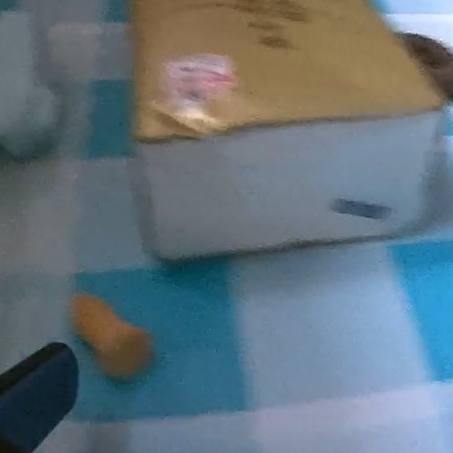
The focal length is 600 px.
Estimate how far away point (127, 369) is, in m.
0.171
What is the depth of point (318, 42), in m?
0.191
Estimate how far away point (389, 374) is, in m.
0.179
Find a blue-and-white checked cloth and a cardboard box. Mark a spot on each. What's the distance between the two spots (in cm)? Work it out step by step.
Blue-and-white checked cloth: at (299, 380), depth ~ 17.6 cm
Cardboard box: at (285, 119), depth ~ 16.7 cm
Gap across the image ~ 7.7 cm
Depth gap = 17.6 - 16.7 = 0.9 cm
Distance = sqrt(gap across the image**2 + depth gap**2) = sqrt(7.7**2 + 0.9**2) = 7.8 cm
